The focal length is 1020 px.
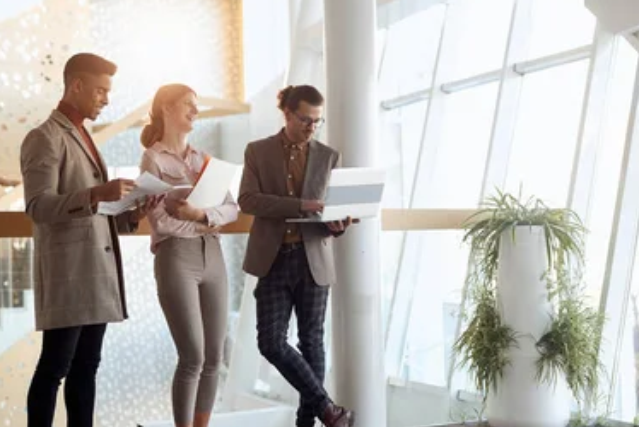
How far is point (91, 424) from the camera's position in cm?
406

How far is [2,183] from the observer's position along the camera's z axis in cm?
1067

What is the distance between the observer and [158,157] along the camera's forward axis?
419 centimetres

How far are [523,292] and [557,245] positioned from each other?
0.33 m

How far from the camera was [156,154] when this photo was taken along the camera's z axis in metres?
4.20

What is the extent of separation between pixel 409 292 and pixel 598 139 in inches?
89.6

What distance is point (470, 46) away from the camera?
759 centimetres

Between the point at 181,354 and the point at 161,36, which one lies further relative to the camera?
the point at 161,36

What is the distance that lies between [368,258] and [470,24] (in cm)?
323

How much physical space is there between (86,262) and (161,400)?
2.09m

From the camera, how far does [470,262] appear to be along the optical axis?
5.61 metres

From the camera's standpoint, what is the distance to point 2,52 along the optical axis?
1128cm

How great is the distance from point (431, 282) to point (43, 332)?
4.20 metres

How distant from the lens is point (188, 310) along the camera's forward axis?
4094mm

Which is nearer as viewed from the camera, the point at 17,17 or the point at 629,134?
the point at 629,134

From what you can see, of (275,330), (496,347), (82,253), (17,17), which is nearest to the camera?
(82,253)

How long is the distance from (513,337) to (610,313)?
2.58 feet

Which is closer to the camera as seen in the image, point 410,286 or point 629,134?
point 629,134

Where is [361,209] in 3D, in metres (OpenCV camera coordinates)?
(0.18, -0.02, 4.41)

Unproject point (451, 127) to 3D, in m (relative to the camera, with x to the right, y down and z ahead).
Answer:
(1.00, -0.65, 7.74)

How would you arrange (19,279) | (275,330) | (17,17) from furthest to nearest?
(17,17)
(19,279)
(275,330)

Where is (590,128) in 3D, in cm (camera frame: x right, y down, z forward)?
(156, -49, 593)

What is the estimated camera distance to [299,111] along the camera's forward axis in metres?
4.46
